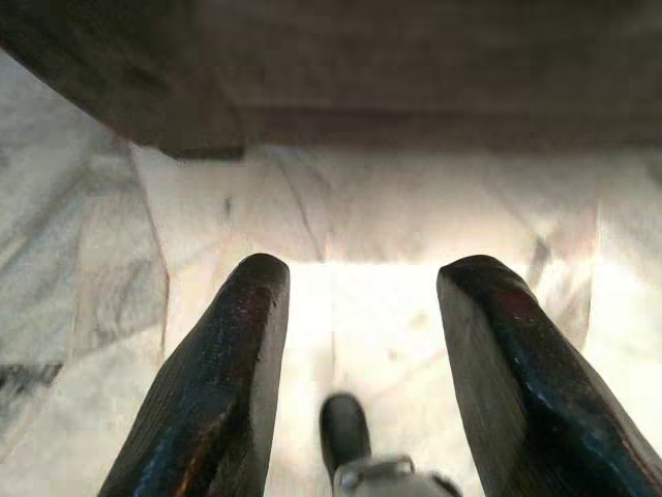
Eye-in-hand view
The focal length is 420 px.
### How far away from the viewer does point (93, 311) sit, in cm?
65.2cm

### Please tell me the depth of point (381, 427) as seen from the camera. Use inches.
24.3in

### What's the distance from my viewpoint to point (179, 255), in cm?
68.1cm

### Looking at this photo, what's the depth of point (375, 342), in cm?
65.3cm

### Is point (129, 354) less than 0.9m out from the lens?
yes

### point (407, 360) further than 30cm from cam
yes

